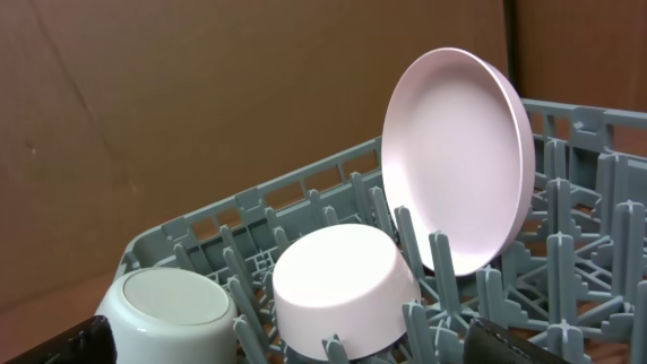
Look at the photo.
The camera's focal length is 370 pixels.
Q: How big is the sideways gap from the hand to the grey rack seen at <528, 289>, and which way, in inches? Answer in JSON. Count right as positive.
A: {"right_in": 7.5}
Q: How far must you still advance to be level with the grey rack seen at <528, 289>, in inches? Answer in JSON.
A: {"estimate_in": 6.4}
